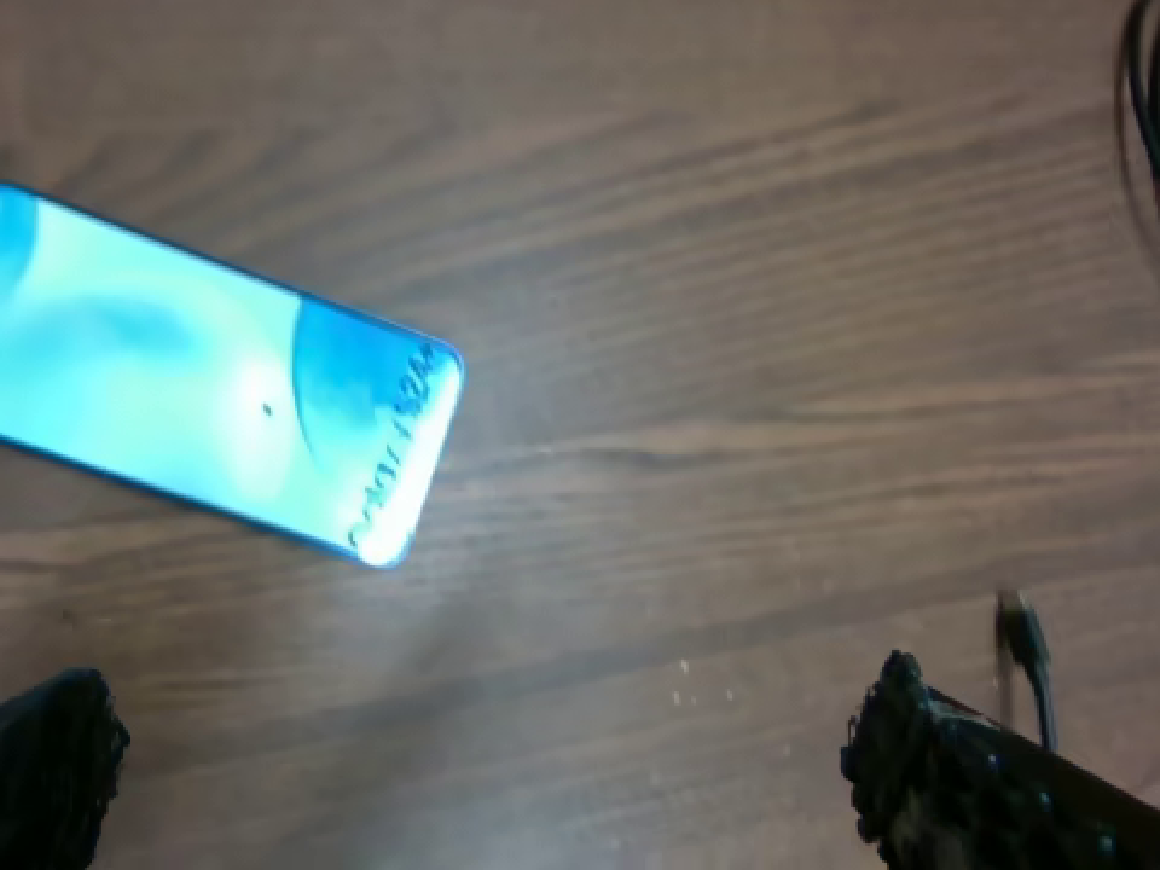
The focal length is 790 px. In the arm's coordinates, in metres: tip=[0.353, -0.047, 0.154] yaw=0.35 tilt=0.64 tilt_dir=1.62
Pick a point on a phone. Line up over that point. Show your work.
Phone: at (177, 412)
Where the gripper would land: (384, 615)
Offset right in the picture ≈ -0.066 m
Offset up in the picture ≈ 0.062 m
Picture right, in the arm's axes = (cos(yaw), sin(yaw)) = (cos(0.35), sin(0.35)) = (0.939, 0.343)
Picture up, in the arm's axes = (-sin(yaw), cos(yaw)) = (-0.343, 0.939)
Move = offset right * picture right + offset up * picture up = -0.066 * (0.939, 0.343) + 0.062 * (-0.343, 0.939) = (-0.083, 0.036) m
Target = tip + move = (0.353, -0.047) + (-0.083, 0.036) = (0.270, -0.011) m
Distance to move = sqrt((-0.083)^2 + 0.036^2) = 0.090 m
Lined up before the move (within 0.02 m)? 0.090 >= 0.02, so no
